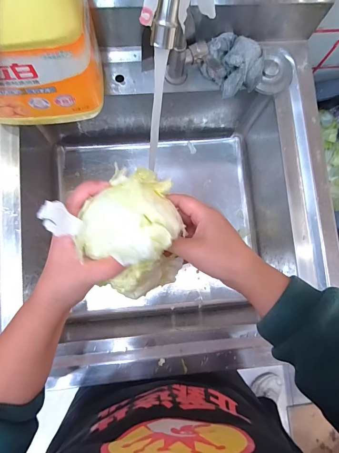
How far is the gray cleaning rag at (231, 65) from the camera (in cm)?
51.6
